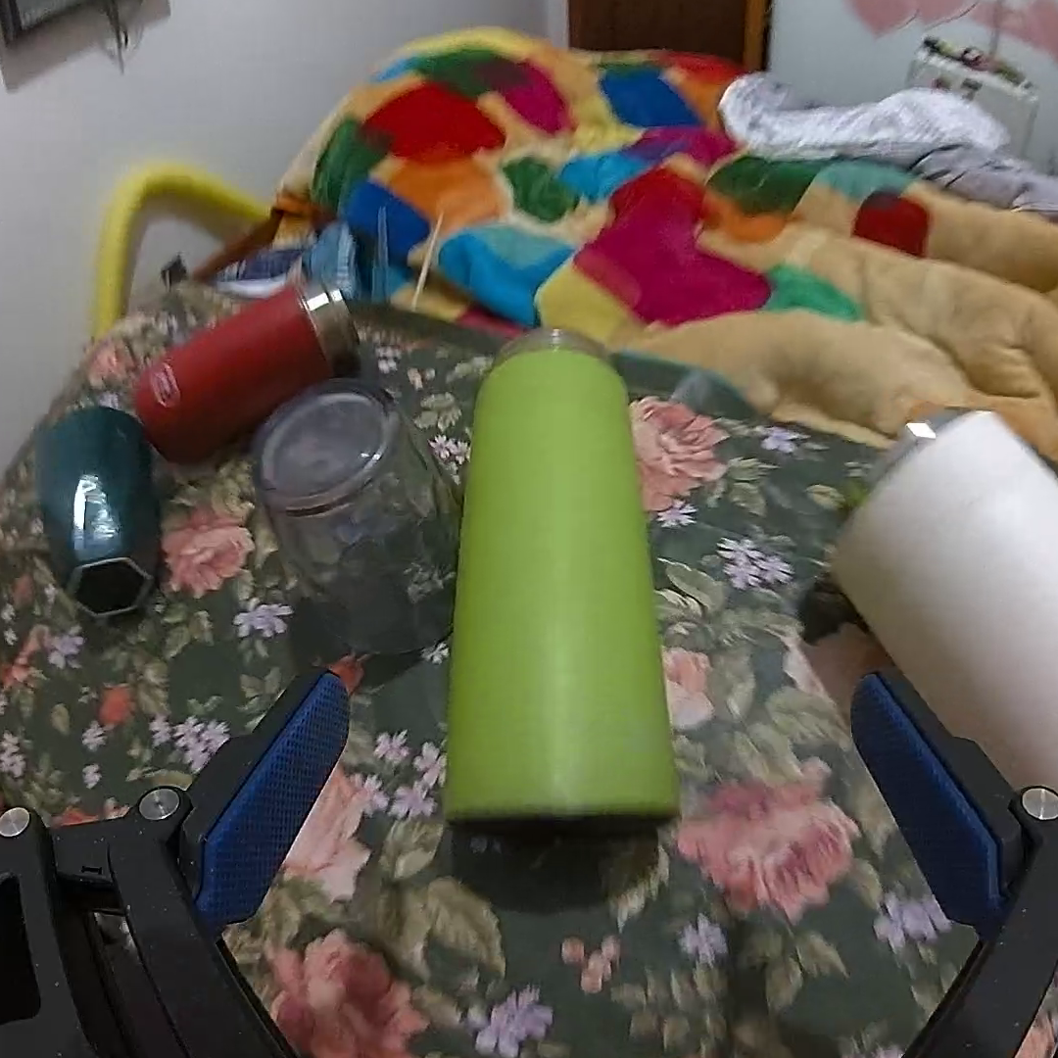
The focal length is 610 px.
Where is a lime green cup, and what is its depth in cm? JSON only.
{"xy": [557, 718], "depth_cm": 14.2}
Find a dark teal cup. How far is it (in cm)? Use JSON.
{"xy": [95, 457], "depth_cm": 21.5}
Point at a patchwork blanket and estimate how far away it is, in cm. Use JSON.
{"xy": [568, 188], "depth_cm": 64.6}
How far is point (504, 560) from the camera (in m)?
0.175
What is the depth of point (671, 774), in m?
0.145
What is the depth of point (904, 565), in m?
0.163
